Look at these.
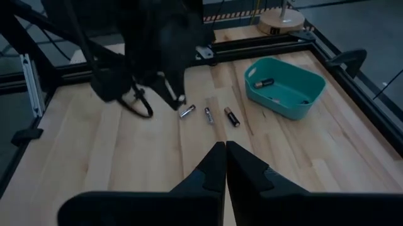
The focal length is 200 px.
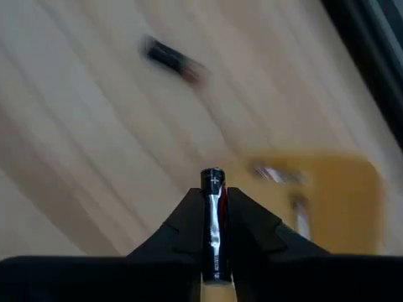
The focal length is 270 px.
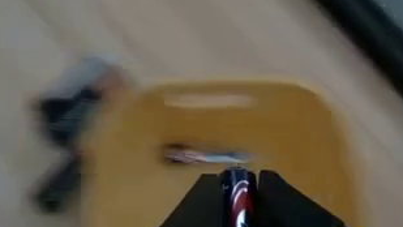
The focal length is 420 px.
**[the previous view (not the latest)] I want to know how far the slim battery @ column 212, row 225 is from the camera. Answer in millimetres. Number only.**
88

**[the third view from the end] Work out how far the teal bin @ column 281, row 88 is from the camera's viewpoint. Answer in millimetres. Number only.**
488

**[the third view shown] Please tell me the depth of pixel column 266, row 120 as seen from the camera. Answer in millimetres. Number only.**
191

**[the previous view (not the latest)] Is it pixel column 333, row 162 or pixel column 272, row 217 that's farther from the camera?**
pixel column 333, row 162

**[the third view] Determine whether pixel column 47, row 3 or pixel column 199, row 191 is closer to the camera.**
pixel column 199, row 191

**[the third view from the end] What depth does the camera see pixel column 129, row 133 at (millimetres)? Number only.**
439

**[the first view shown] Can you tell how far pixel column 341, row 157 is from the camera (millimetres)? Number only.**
369

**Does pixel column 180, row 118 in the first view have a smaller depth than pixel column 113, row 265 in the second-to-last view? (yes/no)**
no

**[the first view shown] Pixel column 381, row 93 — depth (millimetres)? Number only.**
1557

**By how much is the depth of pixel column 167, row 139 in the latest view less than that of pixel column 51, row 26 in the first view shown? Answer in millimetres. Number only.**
244

